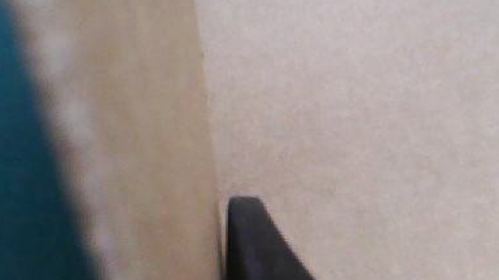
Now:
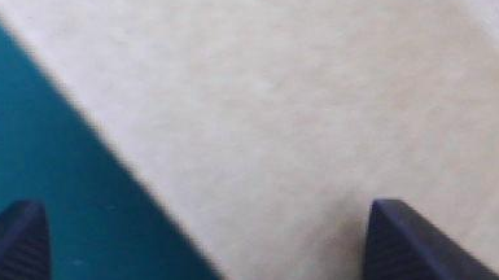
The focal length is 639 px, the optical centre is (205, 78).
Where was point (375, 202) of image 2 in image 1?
on the gripper
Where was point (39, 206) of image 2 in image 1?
on the gripper
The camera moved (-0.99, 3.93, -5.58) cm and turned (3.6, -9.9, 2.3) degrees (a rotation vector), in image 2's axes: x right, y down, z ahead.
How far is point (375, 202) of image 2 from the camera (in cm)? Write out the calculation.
In image 1: it moves with the camera, so can't triangulate
Depth by eye ≈ 11.4 cm
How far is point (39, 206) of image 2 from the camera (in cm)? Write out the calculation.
In image 1: it moves with the camera, so can't triangulate
Depth by eye ≈ 11.3 cm
